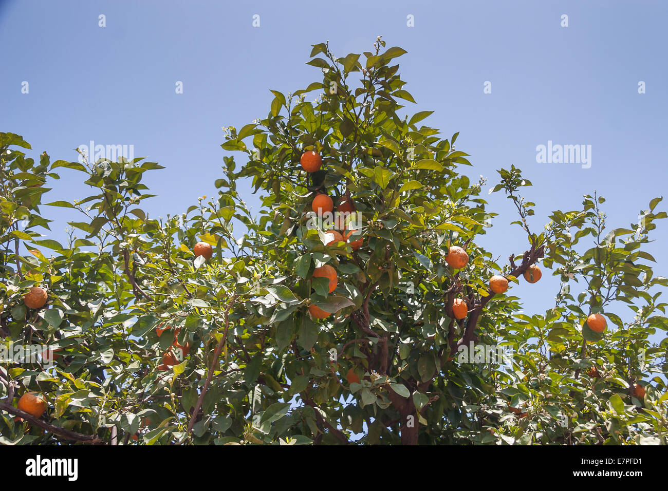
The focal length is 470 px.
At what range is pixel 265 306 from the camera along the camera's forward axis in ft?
7.00

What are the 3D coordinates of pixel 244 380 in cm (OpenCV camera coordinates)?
(-48, 73, 254)

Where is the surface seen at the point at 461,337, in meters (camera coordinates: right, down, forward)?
(0.76, 0.55, 2.83)

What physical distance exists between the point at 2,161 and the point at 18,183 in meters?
0.16

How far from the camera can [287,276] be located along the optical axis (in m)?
2.20

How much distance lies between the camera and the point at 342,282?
227cm

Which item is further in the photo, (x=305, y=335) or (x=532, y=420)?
(x=532, y=420)

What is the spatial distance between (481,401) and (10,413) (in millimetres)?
2579

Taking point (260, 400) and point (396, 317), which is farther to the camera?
point (396, 317)

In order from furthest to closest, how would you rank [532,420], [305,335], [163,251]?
[163,251]
[532,420]
[305,335]

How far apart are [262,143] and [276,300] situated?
1258 mm

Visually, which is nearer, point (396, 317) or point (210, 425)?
point (210, 425)

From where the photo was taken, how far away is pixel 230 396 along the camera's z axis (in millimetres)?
2402

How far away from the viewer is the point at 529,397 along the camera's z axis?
244 cm

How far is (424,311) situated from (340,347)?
53cm

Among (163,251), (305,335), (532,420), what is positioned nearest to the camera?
(305,335)

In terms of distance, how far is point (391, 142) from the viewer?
7.32 feet

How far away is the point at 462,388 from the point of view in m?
2.98

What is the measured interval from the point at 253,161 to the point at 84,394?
1.58 metres

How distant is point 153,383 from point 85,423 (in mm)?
705

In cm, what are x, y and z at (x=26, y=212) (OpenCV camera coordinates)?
(-169, -18, 260)

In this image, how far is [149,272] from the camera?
2986 millimetres

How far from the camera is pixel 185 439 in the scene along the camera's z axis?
2.22 metres
